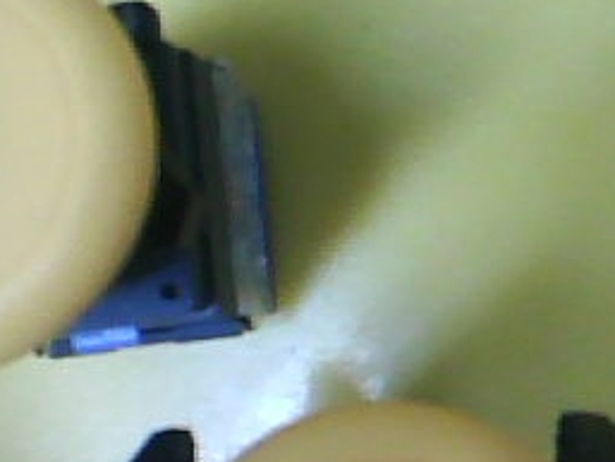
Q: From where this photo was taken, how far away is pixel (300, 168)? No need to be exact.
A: 0.17 m
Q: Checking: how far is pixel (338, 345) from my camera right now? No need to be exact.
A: 0.16 m
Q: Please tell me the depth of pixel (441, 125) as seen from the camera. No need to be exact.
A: 0.16 m
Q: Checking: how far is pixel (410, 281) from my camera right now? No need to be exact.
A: 0.16 m
